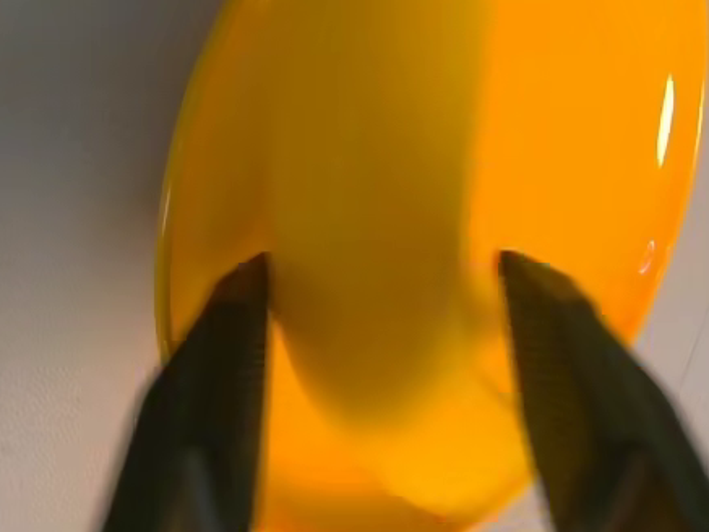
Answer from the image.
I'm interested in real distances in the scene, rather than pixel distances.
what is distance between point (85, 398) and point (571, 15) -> 0.138 meters
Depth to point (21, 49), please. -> 0.089 meters
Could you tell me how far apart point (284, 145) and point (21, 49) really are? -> 0.043 meters
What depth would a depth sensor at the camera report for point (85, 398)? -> 0.116 meters
